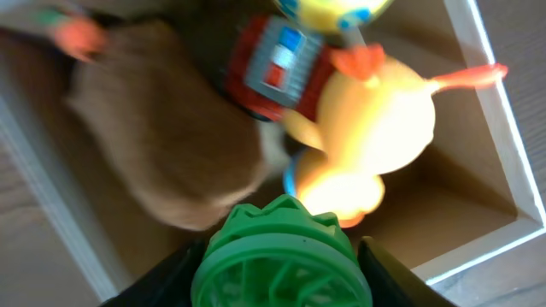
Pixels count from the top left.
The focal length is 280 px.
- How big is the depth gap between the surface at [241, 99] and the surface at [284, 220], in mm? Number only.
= 67
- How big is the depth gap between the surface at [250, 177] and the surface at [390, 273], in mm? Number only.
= 77
